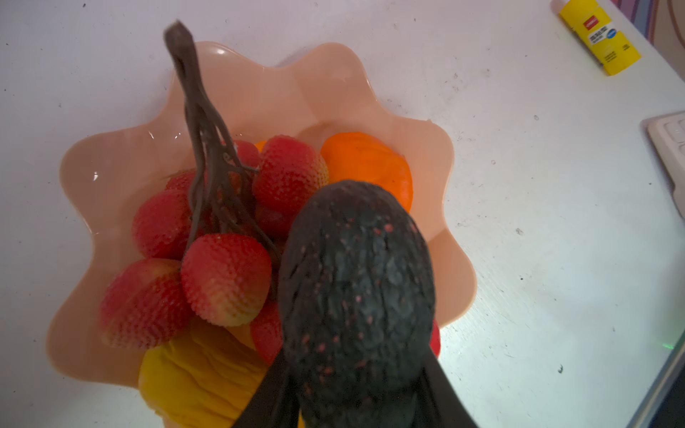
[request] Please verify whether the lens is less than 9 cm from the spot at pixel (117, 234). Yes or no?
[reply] no
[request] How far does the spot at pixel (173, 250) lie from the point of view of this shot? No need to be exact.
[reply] Around 12 cm.
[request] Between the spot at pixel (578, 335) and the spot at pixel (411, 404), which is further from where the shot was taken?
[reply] The spot at pixel (578, 335), by depth.
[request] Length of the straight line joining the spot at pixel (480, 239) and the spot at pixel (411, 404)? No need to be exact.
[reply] About 21 cm.
